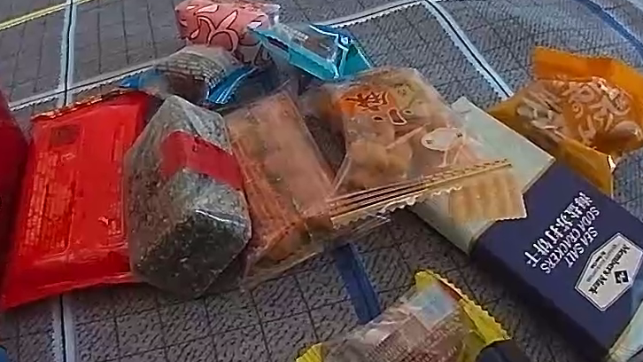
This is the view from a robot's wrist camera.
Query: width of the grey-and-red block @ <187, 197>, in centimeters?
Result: 4.3 centimeters.
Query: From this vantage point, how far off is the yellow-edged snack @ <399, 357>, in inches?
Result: 5.5 inches.
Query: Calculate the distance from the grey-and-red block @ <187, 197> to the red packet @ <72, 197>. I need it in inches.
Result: 2.7 inches.
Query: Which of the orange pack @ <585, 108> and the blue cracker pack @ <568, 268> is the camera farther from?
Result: The orange pack.
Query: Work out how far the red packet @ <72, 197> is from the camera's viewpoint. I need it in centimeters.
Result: 21.0 centimeters.
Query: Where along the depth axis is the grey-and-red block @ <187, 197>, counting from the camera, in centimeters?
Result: 16.5 centimeters.
